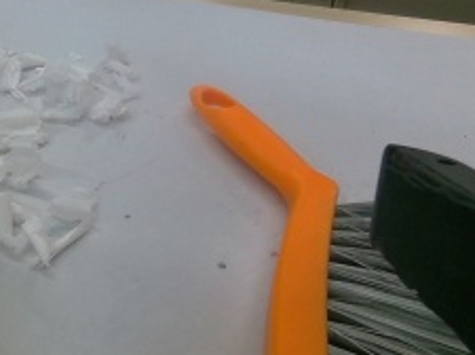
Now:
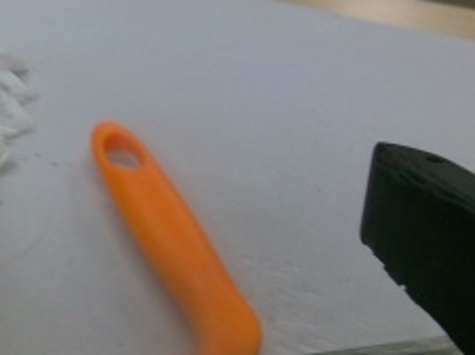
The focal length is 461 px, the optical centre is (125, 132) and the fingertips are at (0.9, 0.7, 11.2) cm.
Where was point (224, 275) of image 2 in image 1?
[304, 171]
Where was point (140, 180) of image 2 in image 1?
[232, 114]
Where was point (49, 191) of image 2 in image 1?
[160, 130]
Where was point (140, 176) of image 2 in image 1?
[232, 112]
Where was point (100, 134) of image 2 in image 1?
[196, 91]
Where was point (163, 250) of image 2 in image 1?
[256, 155]
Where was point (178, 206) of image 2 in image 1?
[263, 132]
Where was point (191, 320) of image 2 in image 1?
[283, 192]
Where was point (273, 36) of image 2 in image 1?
[324, 40]
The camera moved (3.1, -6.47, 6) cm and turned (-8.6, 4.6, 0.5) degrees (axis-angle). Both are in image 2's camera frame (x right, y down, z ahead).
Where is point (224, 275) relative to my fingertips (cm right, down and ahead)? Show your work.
Match in image 1: (304, 171)
Lens distortion: small
Without the rotation = (304, 171) rotated by (8.6, -4.6, -0.5) degrees = (262, 100)
Shift in y = 100 - 275 = -175 px
Pixels from centre = 100 - 132 = -32 px
Depth = (focal length * move down - pixels from centre * move ahead) / shift = (461 * (-6.47) - (-32) * 6) / (-175) = (-2982.67 - (-192)) / (-175) = -2790.67 / (-175) = 15.9 cm
Right of the camera = (x - centre x) * depth / focal length = (224 - 125) * 15.9 / 461 = 3.4 cm
Down from the camera = (y - centre y) * depth / focal length = (275 - 132) * 15.9 / 461 = 4.9 cm
Offset = (right, down, depth) - fingertips = (3.4, 4.9, 15.9) - (0.9, 0.7, 11.2) = (2.5, 4.2, 4.7) cm
Between the fingers? no
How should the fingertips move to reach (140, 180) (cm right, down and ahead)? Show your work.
Match in image 1: (232, 114)
Lens distortion: small
Without the rotation = (232, 114) rotated by (8.6, -4.6, -0.5) degrees = (195, 44)
Shift in y = 44 - 180 = -136 px
Pixels from centre = 44 - 132 = -88 px
Depth = (focal length * move down - pixels from centre * move ahead) / shift = (461 * (-6.47) - (-88) * 6) / (-136) = (-2982.67 - (-528)) / (-136) = -2454.67 / (-136) = 18.0 cm
Right of the camera = (x - centre x) * depth / focal length = (140 - 125) * 18.0 / 461 = 0.6 cm
Down from the camera = (y - centre y) * depth / focal length = (180 - 132) * 18.0 / 461 = 1.9 cm
Offset = (right, down, depth) - fingertips = (0.6, 1.9, 18.0) - (0.9, 0.7, 11.2) = (-0.3, 1.2, 6.8) cm
Between the fingers? no
